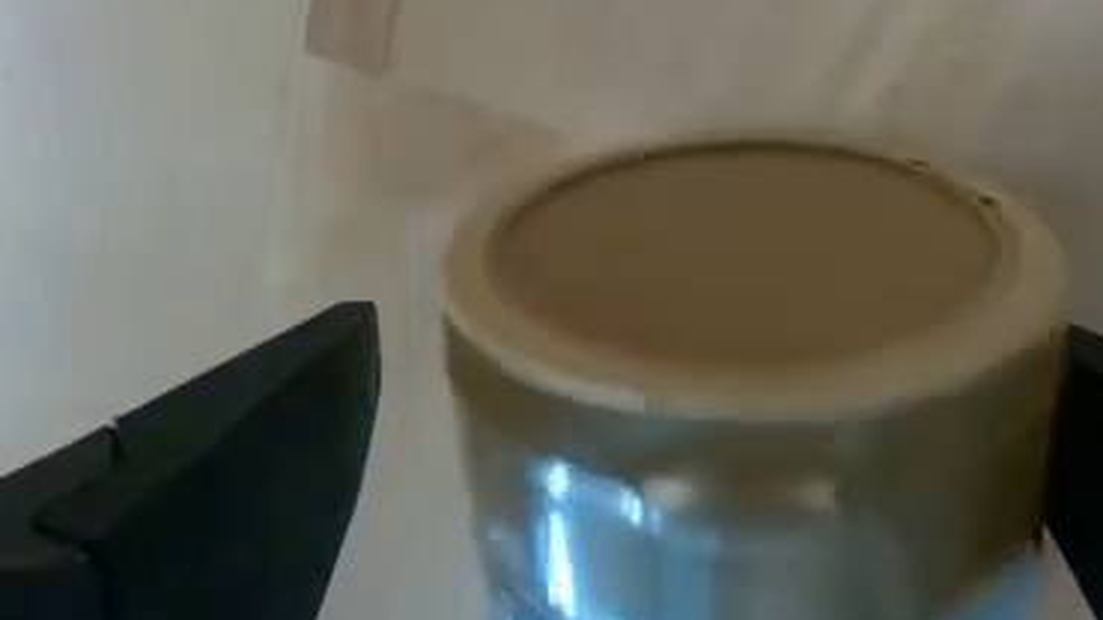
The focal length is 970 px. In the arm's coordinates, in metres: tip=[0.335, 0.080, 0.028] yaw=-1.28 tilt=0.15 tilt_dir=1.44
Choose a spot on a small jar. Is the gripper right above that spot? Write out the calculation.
Small jar: pixel (746, 335)
Spot straight below the gripper: (694, 346)
Gap right in the image ~ 0.005 m
Gap up in the image ~ 0.013 m
Image right, in the arm's axes = (cos(yaw), sin(yaw)) = (cos(-1.28), sin(-1.28)) = (0.287, -0.958)
Image up, in the arm's axes = (-sin(yaw), cos(yaw)) = (0.958, 0.287)
Move = gap right * image right + gap up * image up = 0.005 * (0.287, -0.958) + 0.013 * (0.958, 0.287) = (0.014, -0.001) m
Goal = tip + move = (0.335, 0.080) + (0.014, -0.001) = (0.349, 0.079) m
Length of the move = sqrt(0.014**2 + (-0.001)**2) = 0.014 m
Lined up (within 0.02 m)? 0.014 < 0.02, so yes
